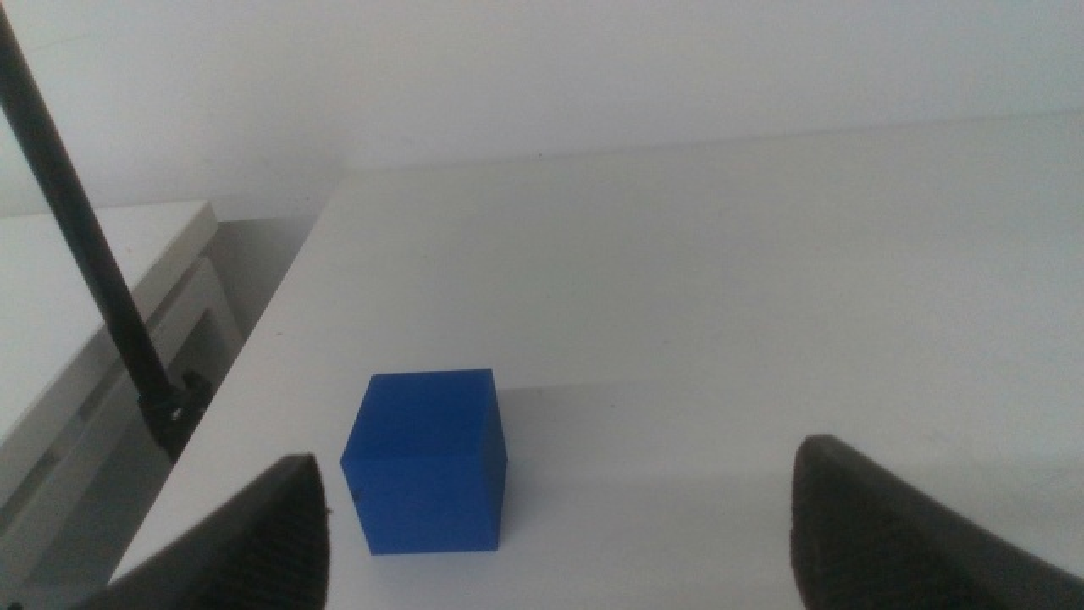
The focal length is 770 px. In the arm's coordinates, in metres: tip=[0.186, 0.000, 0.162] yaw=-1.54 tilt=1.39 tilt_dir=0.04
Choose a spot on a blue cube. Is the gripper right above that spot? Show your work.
Blue cube: at (424, 456)
Where the gripper would land: below the image
Gap right in the image ≈ -0.049 m
Gap up in the image ≈ 0.103 m
Image right, in the arm's axes = (cos(yaw), sin(yaw)) = (cos(-1.54), sin(-1.54)) = (0.031, -1.000)
Image up, in the arm's axes = (-sin(yaw), cos(yaw)) = (1.000, 0.031)
Move = gap right × image right + gap up × image up = -0.049 × (0.031, -1.000) + 0.103 × (1.000, 0.031) = (0.101, 0.052) m
Target = tip + move = (0.186, 0.000) + (0.101, 0.052) = (0.287, 0.052) m
Length of the move = √(0.101² + 0.052²) = 0.114 m
Lined up (within 0.02 m)? 0.114 ≥ 0.02, so no
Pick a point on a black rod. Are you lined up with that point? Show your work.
Black rod: at (21, 95)
Where the gripper would land: below the image
Gap right in the image ≈ -0.248 m
Gap up in the image ≈ 0.273 m
Image right, in the arm's axes = (cos(yaw), sin(yaw)) = (cos(-1.54), sin(-1.54)) = (0.031, -1.000)
Image up, in the arm's axes = (-sin(yaw), cos(yaw)) = (1.000, 0.031)
Move = gap right × image right + gap up × image up = -0.248 × (0.031, -1.000) + 0.273 × (1.000, 0.031) = (0.265, 0.256) m
Target = tip + move = (0.186, 0.000) + (0.265, 0.256) = (0.451, 0.256) m
Length of the move = √(0.265² + 0.256²) = 0.368 m
Lined up (within 0.02 m)? 0.368 ≥ 0.02, so no
